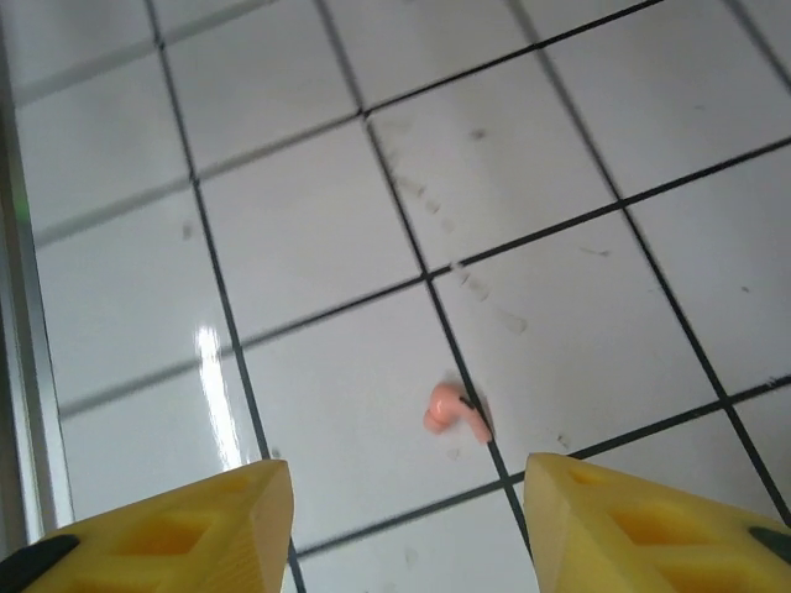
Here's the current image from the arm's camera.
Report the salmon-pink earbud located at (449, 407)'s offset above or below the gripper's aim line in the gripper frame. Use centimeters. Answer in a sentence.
For the arm to point straight at the salmon-pink earbud located at (449, 407), its up/down shift in the gripper's frame is 6.3 cm down.
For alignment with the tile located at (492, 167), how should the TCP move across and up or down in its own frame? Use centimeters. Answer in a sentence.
The sideways and vertical offset from the gripper's axis to the tile located at (492, 167) is 4.7 cm right and 2.3 cm up.
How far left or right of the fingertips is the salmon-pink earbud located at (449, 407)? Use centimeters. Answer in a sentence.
Seen from the wrist camera, the salmon-pink earbud located at (449, 407) is offset from the fingertips by 2.1 cm right.
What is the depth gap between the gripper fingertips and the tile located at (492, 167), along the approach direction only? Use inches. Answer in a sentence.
Along the tool axis, the tile located at (492, 167) sits beyond the tool tip by 7.2 in.
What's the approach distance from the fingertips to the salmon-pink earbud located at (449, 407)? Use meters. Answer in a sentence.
The approach-axis offset between the TCP and the salmon-pink earbud located at (449, 407) is 0.101 m.
